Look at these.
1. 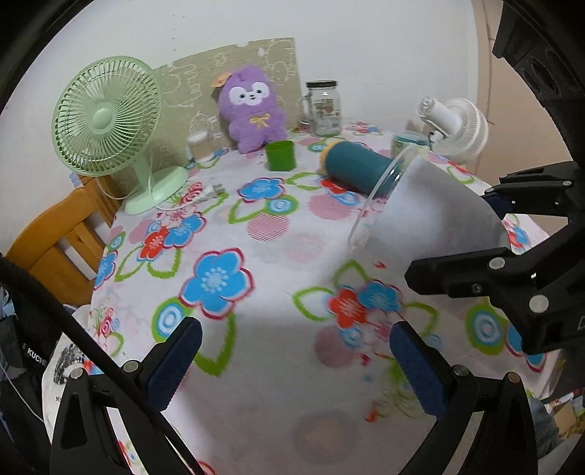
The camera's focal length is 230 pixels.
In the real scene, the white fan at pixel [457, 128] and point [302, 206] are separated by 28.7 inches, point to point.
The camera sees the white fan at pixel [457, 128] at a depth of 21.5 inches.
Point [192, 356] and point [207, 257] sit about 7.1 inches from each other.
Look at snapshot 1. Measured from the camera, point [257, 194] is 13.2 inches away.
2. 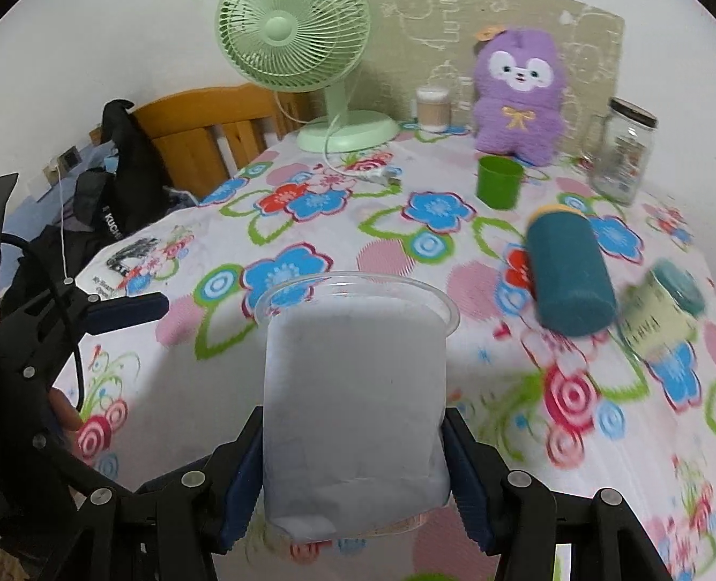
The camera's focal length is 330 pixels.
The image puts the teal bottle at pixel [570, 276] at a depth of 7.8 inches.
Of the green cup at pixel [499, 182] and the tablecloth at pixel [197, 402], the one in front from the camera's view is the tablecloth.
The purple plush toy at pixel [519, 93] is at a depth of 14.1 inches.
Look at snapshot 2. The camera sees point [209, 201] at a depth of 17.0 inches.
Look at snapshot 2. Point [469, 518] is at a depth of 2.7 inches.
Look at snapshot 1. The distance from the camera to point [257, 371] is 6.4 inches.
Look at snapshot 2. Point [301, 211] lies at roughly 14.6 inches from the camera.
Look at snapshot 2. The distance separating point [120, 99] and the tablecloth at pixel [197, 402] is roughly 39.6 inches.
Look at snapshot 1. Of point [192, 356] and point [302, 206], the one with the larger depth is point [302, 206].
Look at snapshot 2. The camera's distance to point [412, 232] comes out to 12.6 inches.
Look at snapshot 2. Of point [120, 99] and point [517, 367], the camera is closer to point [517, 367].
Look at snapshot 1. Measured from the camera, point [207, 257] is 10.2 inches away.
